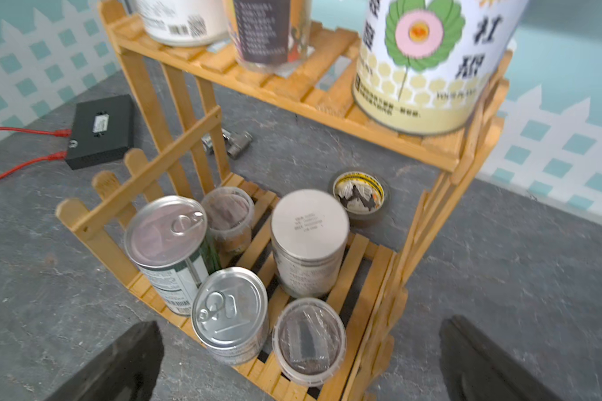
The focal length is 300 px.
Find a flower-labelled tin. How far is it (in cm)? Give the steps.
Location: (165, 241)
Edge pixels: (145, 206), (204, 280)
Span in pixels = √((204 − 145)² + (280 − 206)²) = 95 px
Actual span ≈ 9.2 cm
Distance from the camera = focal length × actual span / span in pixels = 300 × 9.2 / 95 = 29.1 cm
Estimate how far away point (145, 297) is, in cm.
36.6
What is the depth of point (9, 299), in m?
0.377
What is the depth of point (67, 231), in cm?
44.3
